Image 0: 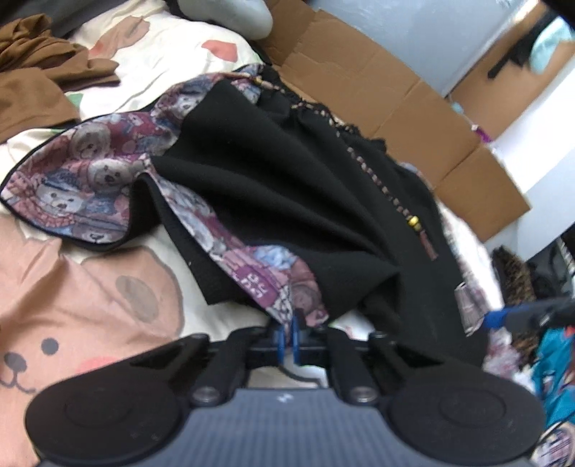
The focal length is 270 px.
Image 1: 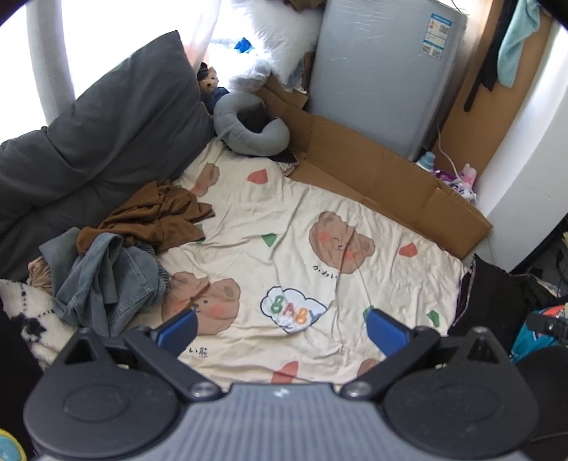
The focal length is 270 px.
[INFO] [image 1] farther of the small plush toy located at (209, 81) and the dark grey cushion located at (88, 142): The small plush toy
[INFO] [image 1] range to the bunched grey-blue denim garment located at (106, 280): 18.5 in
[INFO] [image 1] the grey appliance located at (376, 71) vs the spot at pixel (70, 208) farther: The grey appliance located at (376, 71)
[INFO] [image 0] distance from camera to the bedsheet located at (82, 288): 4.5 in
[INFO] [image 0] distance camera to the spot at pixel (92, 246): 5.2 in
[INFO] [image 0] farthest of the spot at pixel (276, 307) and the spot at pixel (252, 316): The spot at pixel (252, 316)
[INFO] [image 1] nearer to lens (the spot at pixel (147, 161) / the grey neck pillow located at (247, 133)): The spot at pixel (147, 161)
